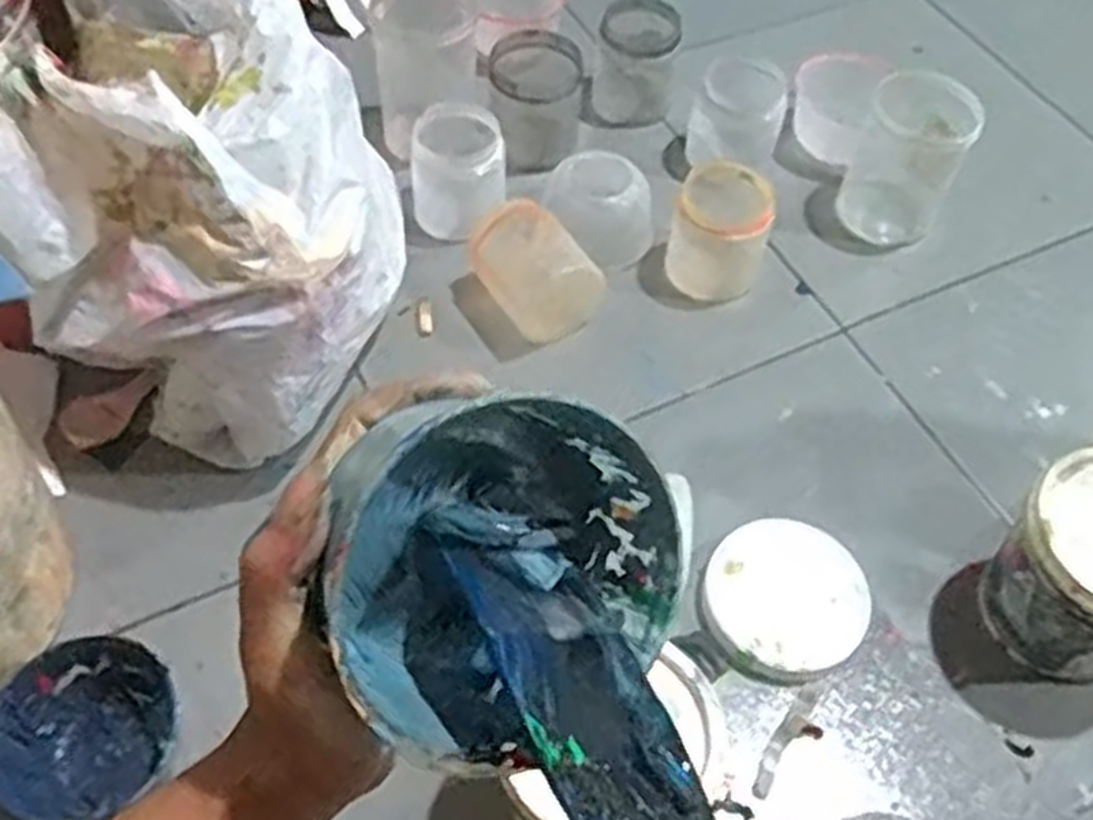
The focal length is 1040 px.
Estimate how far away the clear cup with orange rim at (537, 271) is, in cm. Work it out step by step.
Opposite edges: (487, 214), (581, 326)
Actual size: about 12.6 cm
Apparent size = sqrt((581 - 487)^2 + (326 - 214)^2) = 146 px
Depth = focal length * actual size / apparent size = 1040 * 12.6 / 146 = 89.8 cm
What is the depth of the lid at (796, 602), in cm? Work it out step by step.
Opposite edges: (697, 604), (873, 604)
Actual size: about 12.7 cm
Apparent size = 873 - 697 = 176 px
Depth = focal length * actual size / apparent size = 1040 * 12.7 / 176 = 75.0 cm
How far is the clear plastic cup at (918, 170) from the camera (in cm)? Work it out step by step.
Opposite edges: (946, 75), (863, 242)
Actual size: about 17.2 cm
Apparent size = sqrt((946 - 863)^2 + (242 - 75)^2) = 186 px
Depth = focal length * actual size / apparent size = 1040 * 17.2 / 186 = 96.2 cm
